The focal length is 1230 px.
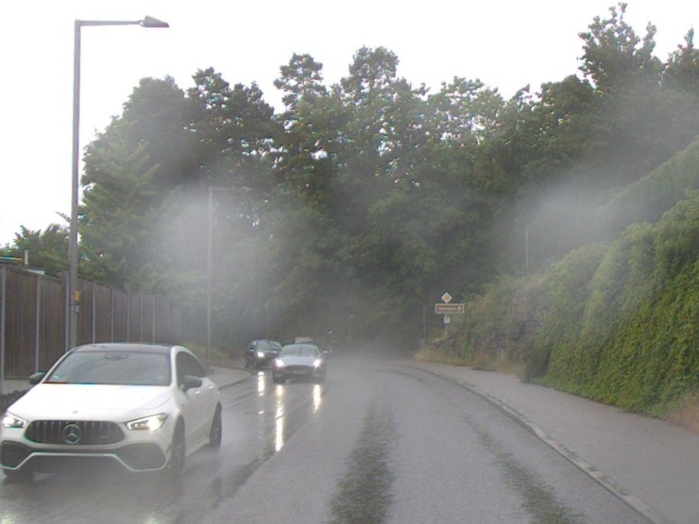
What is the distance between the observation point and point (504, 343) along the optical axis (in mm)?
49461

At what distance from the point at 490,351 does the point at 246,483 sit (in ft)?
131

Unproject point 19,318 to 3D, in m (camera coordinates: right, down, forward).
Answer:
(-7.72, 1.28, 29.83)

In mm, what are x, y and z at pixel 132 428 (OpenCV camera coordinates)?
(-2387, 1761, 13824)

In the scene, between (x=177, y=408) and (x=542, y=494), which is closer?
(x=542, y=494)

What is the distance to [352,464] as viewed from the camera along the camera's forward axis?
1500 cm

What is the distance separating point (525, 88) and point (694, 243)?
5941 cm

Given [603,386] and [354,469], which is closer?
[354,469]

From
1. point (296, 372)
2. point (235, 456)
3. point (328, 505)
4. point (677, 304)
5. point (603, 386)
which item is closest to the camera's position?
point (328, 505)

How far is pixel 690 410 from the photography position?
19128 millimetres

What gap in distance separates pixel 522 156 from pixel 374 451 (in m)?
63.6

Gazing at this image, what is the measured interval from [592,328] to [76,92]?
12801mm

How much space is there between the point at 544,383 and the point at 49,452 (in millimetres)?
21675

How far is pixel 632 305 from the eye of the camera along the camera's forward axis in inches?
1017

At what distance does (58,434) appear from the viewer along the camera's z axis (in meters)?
13.6

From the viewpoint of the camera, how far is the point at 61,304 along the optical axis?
3288 centimetres

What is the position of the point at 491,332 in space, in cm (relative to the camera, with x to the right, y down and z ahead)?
(610, 289, 5273)

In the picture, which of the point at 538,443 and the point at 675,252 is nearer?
the point at 538,443

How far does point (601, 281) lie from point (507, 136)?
52256 millimetres

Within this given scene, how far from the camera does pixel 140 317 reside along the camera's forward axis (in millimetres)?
42539

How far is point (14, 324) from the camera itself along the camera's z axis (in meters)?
29.5

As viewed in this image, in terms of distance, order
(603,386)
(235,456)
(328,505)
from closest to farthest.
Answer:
(328,505) < (235,456) < (603,386)

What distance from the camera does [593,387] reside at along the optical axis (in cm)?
2758
